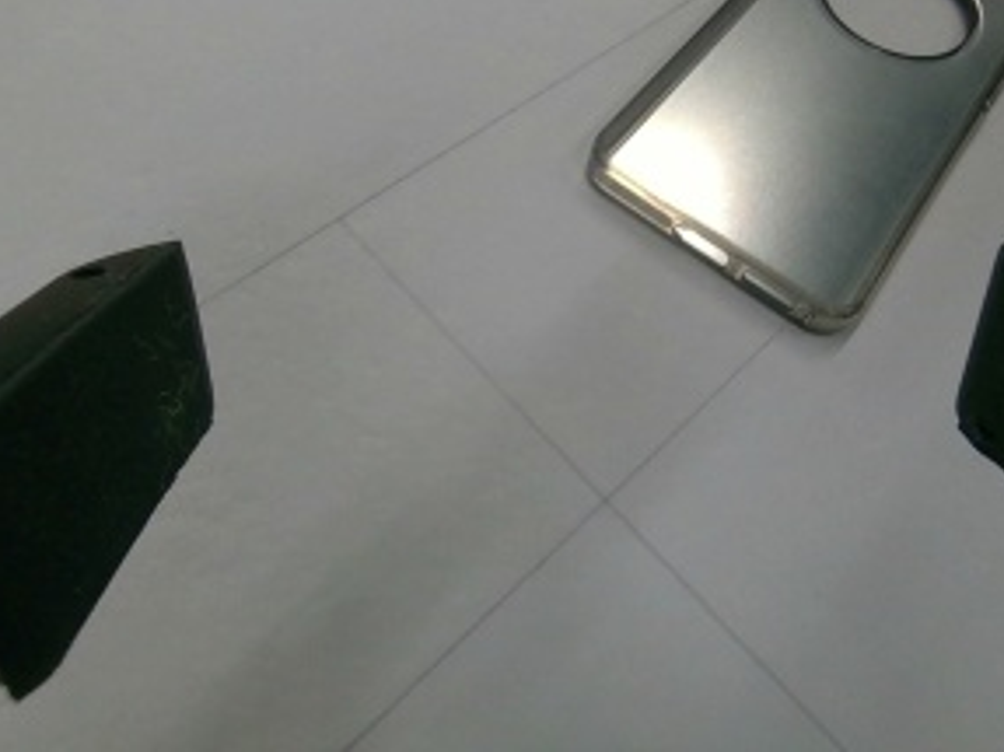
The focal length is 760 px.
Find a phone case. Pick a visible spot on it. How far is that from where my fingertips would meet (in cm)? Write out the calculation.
Where the fingertips would meet: pixel (569, 299), depth ≈ 10.8 cm
Phone case: pixel (820, 110), depth ≈ 22.4 cm
Forward = object depth - fingertip depth = 22.4 - 10.8 = 11.6 cm
Right of the fingertips ≈ 7.9 cm
Down from the fingertips ≈ -6.1 cm
Straight-line distance = √(forward² + right² + down²) = √(11.6² + 7.9² + (-6.1)²) = 15.3 cm
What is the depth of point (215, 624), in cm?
14.3
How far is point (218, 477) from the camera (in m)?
0.15
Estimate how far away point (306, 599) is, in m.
0.15
